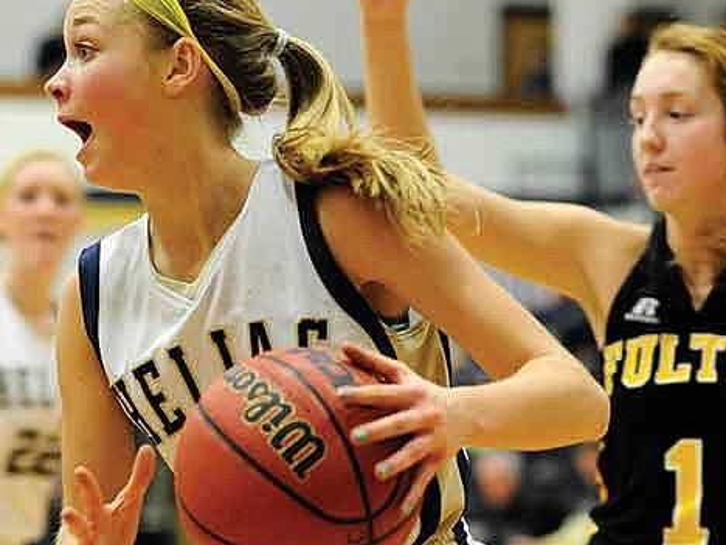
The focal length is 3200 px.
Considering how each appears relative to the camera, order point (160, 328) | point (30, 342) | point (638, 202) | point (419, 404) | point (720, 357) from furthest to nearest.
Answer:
point (638, 202), point (30, 342), point (720, 357), point (160, 328), point (419, 404)

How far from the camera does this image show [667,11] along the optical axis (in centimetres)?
2711

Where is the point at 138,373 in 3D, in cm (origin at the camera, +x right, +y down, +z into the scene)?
(-37, 17, 531)

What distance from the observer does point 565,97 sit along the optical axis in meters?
26.8

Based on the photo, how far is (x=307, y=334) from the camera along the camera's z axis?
5159 mm

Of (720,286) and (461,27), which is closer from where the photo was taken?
(720,286)

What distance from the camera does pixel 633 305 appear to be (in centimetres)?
750

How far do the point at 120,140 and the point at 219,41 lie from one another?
269mm

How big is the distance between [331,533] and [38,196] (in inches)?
258

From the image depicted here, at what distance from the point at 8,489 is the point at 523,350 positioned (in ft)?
19.2

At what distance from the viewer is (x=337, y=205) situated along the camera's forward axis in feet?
16.8

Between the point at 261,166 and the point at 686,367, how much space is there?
7.16 ft

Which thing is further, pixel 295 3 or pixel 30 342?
pixel 295 3

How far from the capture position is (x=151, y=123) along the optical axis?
517 centimetres

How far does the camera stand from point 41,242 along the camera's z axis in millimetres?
10915

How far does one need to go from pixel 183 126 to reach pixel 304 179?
0.76ft

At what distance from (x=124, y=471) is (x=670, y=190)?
2158mm

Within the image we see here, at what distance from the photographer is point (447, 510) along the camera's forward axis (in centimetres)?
530

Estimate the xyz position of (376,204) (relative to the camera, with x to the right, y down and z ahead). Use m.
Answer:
(0.02, -0.11, 4.99)

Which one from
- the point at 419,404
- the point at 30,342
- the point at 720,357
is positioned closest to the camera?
the point at 419,404

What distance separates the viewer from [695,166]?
294 inches

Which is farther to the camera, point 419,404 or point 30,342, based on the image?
point 30,342

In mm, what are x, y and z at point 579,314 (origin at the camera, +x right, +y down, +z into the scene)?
(1389, 269, 20553)
